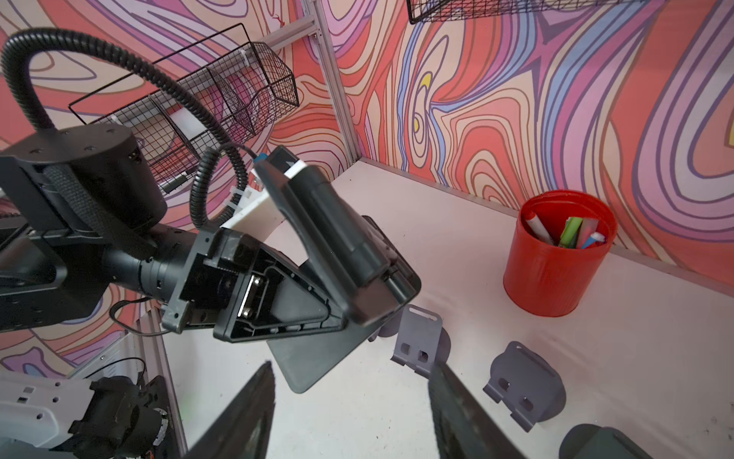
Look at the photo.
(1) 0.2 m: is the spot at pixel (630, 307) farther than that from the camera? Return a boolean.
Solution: True
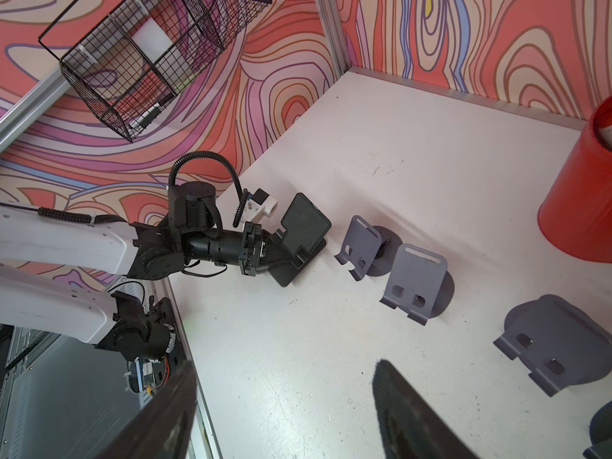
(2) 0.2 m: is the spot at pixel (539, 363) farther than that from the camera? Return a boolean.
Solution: True
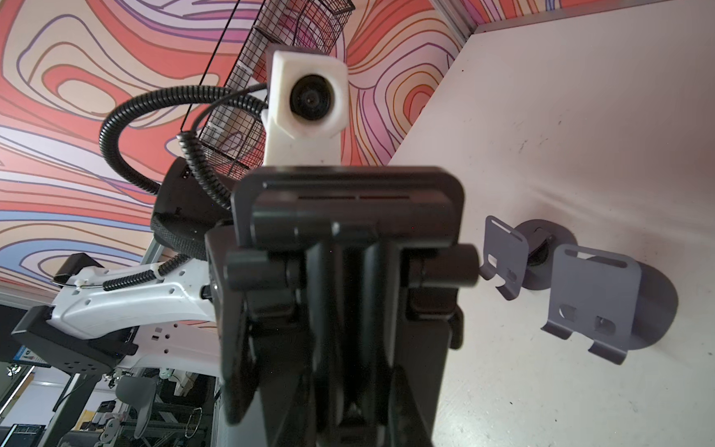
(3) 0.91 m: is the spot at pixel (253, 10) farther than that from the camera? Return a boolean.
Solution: False
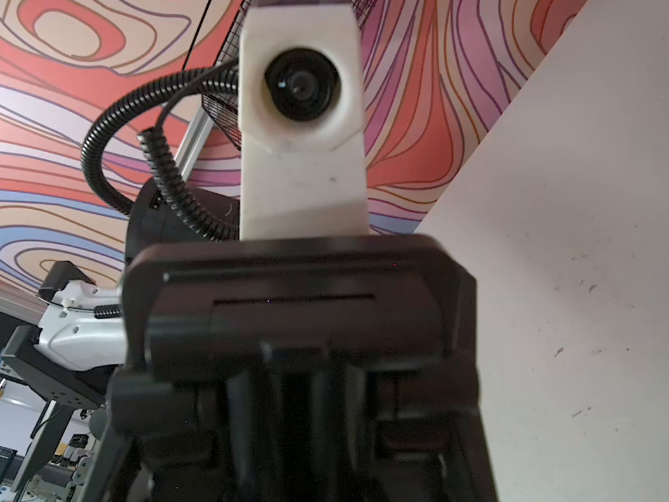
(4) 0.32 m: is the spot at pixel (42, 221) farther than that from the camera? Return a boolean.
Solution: True
